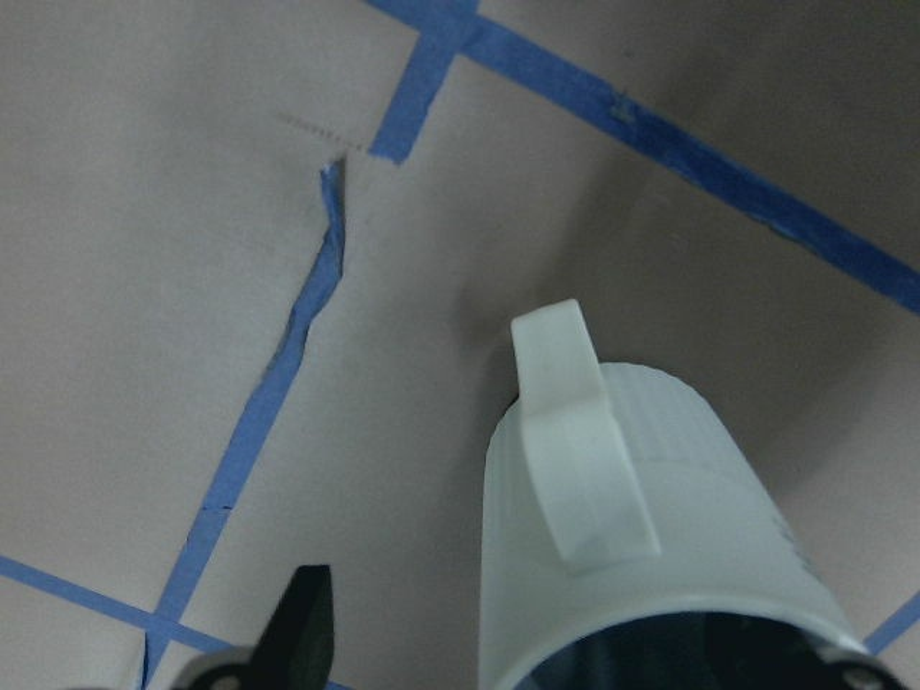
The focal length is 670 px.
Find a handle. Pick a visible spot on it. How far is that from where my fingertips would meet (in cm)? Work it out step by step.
Where the fingertips would meet: pixel (515, 586), depth ≈ 16.0 cm
Handle: pixel (580, 466), depth ≈ 12.3 cm
Forward = object depth − fingertip depth = 12.3 − 16.0 = -3.7 cm
Right of the fingertips ≈ 0.9 cm
Down from the fingertips ≈ -3.6 cm
Total distance = √(forward² + right² + down²) = √((-3.7)² + 0.9² + (-3.6)²) = 5.2 cm
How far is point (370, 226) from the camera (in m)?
0.185
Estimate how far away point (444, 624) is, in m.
0.251
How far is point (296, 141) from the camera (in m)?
0.175
